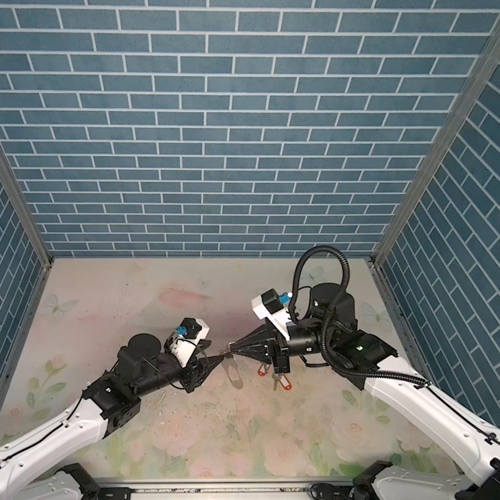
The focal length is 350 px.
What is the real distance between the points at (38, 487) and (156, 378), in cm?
25.7
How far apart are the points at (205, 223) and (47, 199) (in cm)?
50.0
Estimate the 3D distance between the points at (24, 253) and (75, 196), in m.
0.260
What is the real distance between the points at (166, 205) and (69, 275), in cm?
41.6
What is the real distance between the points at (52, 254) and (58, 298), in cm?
22.1
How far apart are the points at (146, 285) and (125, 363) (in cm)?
61.2
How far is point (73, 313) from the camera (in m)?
1.089
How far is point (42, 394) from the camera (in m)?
0.916
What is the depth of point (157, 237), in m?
1.201
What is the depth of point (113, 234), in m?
1.189
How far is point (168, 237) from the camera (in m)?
1.206
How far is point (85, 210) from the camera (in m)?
1.112
